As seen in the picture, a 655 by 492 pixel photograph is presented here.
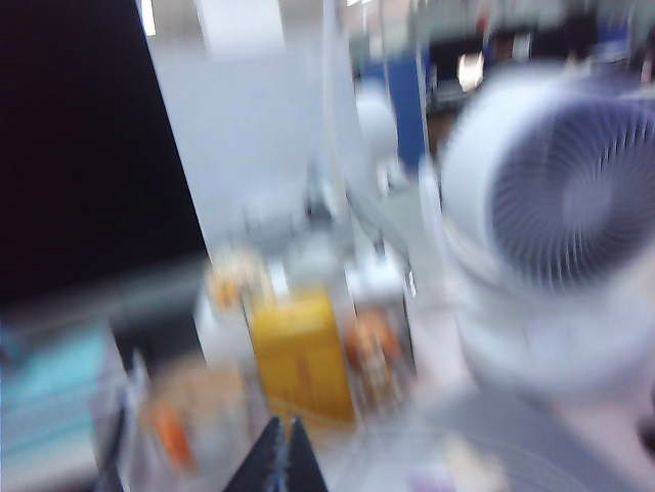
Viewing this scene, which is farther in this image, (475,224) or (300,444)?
(475,224)

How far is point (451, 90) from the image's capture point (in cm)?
241.1

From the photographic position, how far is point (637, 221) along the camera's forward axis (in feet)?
1.423

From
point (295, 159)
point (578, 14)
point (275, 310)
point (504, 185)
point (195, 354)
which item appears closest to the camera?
point (504, 185)

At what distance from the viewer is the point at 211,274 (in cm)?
51.5

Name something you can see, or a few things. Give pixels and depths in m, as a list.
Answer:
- yellow box [299, 354]: 0.456 m
- white fan [558, 227]: 0.441 m

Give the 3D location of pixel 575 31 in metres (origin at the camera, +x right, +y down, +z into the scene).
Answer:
(1.191, -1.047, 2.295)

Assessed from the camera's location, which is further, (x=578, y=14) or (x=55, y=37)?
(x=578, y=14)

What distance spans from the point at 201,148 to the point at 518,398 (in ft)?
1.810

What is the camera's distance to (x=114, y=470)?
43.1cm

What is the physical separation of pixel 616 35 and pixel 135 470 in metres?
2.689

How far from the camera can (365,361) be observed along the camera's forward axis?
0.489 m

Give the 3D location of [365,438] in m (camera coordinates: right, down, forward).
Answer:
(0.032, 0.189, 0.457)

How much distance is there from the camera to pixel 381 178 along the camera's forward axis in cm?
90.1

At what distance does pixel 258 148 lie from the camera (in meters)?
0.751

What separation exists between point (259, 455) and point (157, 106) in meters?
0.441

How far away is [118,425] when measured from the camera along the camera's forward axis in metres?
0.480

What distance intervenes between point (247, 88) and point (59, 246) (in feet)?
1.290
